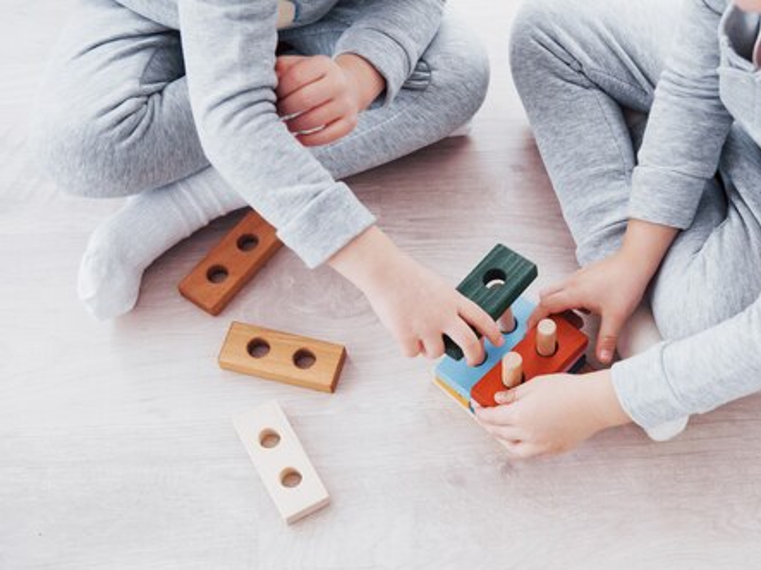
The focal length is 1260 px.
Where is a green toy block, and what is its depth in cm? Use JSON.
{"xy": [495, 285], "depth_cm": 88.7}
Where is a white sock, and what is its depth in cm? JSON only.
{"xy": [146, 237], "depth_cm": 96.6}
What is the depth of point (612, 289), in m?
0.93
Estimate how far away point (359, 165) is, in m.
1.02
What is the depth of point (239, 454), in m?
0.92
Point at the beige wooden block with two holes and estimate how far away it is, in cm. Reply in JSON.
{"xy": [280, 462], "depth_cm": 90.6}
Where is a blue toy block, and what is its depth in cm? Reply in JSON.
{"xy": [493, 356], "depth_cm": 90.8}
